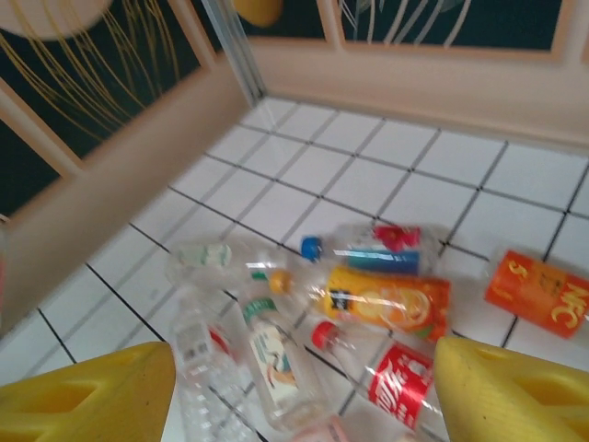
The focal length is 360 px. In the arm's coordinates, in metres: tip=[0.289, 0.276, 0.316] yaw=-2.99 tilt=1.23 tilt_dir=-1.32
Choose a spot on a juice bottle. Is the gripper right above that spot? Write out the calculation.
Juice bottle: pixel (382, 299)
Where the gripper would land: below the picture
Offset right in the picture: about 0.017 m
Offset up in the picture: about 0.155 m
Picture right, in the arm's axes = (cos(yaw), sin(yaw)) = (cos(-2.99), sin(-2.99)) = (-0.989, -0.151)
Picture up, in the arm's axes = (-sin(yaw), cos(yaw)) = (0.151, -0.989)
Move = offset right * picture right + offset up * picture up = 0.017 * (-0.989, -0.151) + 0.155 * (0.151, -0.989) = (0.007, -0.156) m
New position = tip + move = (0.289, 0.276) + (0.007, -0.156) = (0.296, 0.120) m
Distance to move = sqrt(0.007^2 + (-0.156)^2) = 0.156 m
Lined up (within 0.02 m)? 0.156 >= 0.02, so no
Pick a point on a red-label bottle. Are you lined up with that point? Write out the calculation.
Red-label bottle: pixel (398, 382)
Where the gripper would land: below the picture
Offset right in the picture: about 0.016 m
Offset up in the picture: about 0.074 m
Picture right, in the arm's axes = (cos(yaw), sin(yaw)) = (cos(-2.99), sin(-2.99)) = (-0.989, -0.151)
Picture up, in the arm's axes = (-sin(yaw), cos(yaw)) = (0.151, -0.989)
Move = offset right * picture right + offset up * picture up = 0.016 * (-0.989, -0.151) + 0.074 * (0.151, -0.989) = (-0.005, -0.076) m
New position = tip + move = (0.289, 0.276) + (-0.005, -0.076) = (0.284, 0.200) m
Distance to move = sqrt((-0.005)^2 + (-0.076)^2) = 0.076 m
Lined up (within 0.02 m)? 0.076 >= 0.02, so no
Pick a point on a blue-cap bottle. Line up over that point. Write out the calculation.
Blue-cap bottle: pixel (368, 247)
Where the gripper would land: below the picture
Offset right in the picture: about 0.014 m
Offset up in the picture: about 0.229 m
Picture right, in the arm's axes = (cos(yaw), sin(yaw)) = (cos(-2.99), sin(-2.99)) = (-0.989, -0.151)
Picture up, in the arm's axes = (-sin(yaw), cos(yaw)) = (0.151, -0.989)
Move = offset right * picture right + offset up * picture up = 0.014 * (-0.989, -0.151) + 0.229 * (0.151, -0.989) = (0.021, -0.229) m
New position = tip + move = (0.289, 0.276) + (0.021, -0.229) = (0.310, 0.047) m
Distance to move = sqrt(0.021^2 + (-0.229)^2) = 0.230 m
Lined up to begin with (within 0.02 m)? 0.230 >= 0.02, so no
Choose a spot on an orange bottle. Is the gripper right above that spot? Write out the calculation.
Orange bottle: pixel (538, 296)
Where the gripper would land: below the picture
Offset right in the picture: about 0.153 m
Offset up in the picture: about 0.133 m
Picture right, in the arm's axes = (cos(yaw), sin(yaw)) = (cos(-2.99), sin(-2.99)) = (-0.989, -0.151)
Picture up, in the arm's axes = (-sin(yaw), cos(yaw)) = (0.151, -0.989)
Move = offset right * picture right + offset up * picture up = 0.153 * (-0.989, -0.151) + 0.133 * (0.151, -0.989) = (-0.131, -0.155) m
New position = tip + move = (0.289, 0.276) + (-0.131, -0.155) = (0.158, 0.121) m
Distance to move = sqrt((-0.131)^2 + (-0.155)^2) = 0.203 m
Lined up (within 0.02 m)? 0.203 >= 0.02, so no
